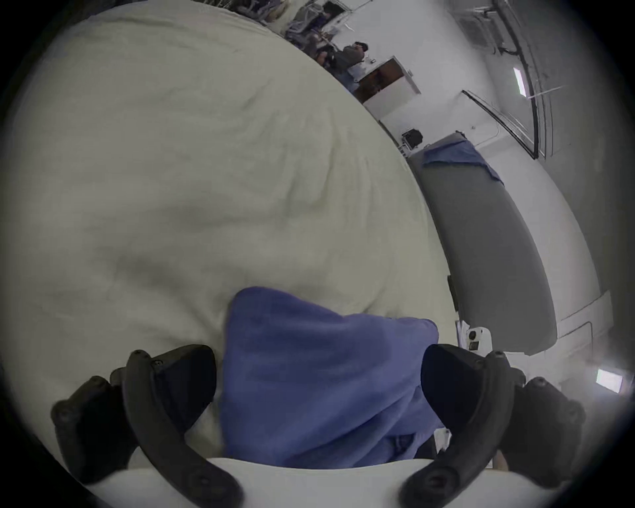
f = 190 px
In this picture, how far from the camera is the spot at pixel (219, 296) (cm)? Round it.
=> It's 12 centimetres away.
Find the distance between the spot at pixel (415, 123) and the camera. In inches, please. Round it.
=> That's 220 inches.
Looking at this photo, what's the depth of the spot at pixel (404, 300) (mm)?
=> About 324 millimetres.
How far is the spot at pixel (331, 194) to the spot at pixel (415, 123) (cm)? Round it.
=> My estimate is 827 centimetres.
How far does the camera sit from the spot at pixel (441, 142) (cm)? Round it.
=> Close to 99 centimetres.
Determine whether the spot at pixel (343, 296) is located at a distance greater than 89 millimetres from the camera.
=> Yes
